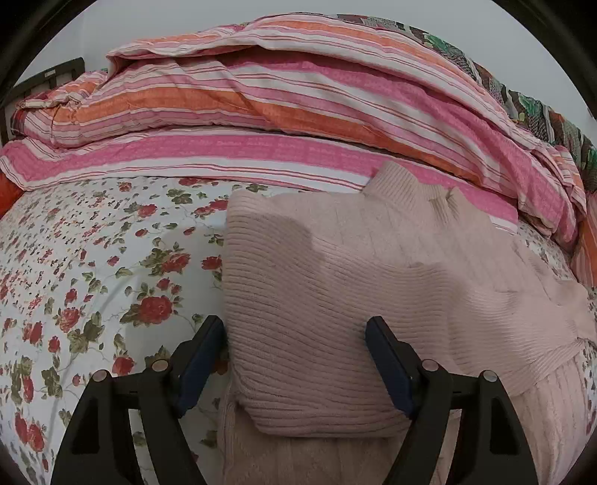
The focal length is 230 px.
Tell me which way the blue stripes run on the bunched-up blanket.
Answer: The blanket's stripes aren't blue; they are pink, orange and white, and they run roughly from left to right.
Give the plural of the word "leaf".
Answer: Leaves
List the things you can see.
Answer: I can see a pale pink knitted garment, a floral sheet, a striped blanket, a dark patterned cloth behind it, part of a dark frame, a pale wall and the gripper's two black fingers.
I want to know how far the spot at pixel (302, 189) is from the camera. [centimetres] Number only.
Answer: 22.3
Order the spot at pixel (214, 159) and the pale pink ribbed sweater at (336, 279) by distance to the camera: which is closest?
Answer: pale pink ribbed sweater at (336, 279)
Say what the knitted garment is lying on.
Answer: The knitted garment is lying on a white sheet with a red floral print.
